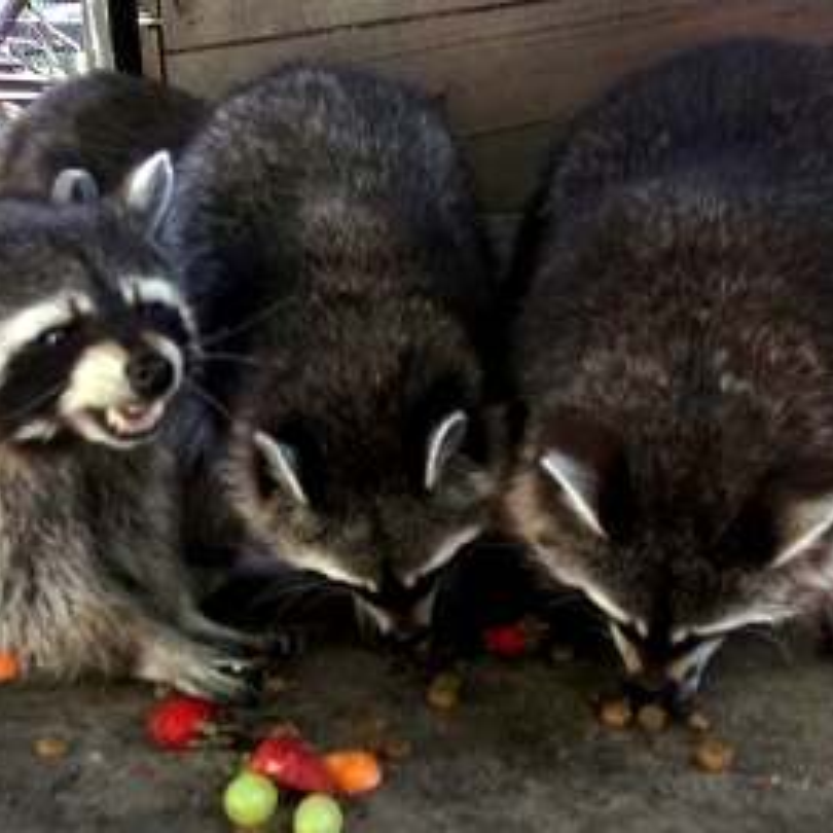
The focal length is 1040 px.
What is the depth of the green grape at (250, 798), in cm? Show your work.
Edges: (249, 769), (249, 827)
Physical span ~ 2.6 cm
Span in the image = 827 - 769 = 58 px
Depth = focal length * physical span / span in the image = 1040 * 2.6 / 58 = 46.6 cm
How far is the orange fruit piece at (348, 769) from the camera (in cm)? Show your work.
Edges: (324, 769), (382, 769)
Physical span ~ 2.7 cm
Span in the image = 382 - 324 = 58 px
Depth = focal length * physical span / span in the image = 1040 * 2.7 / 58 = 48.4 cm
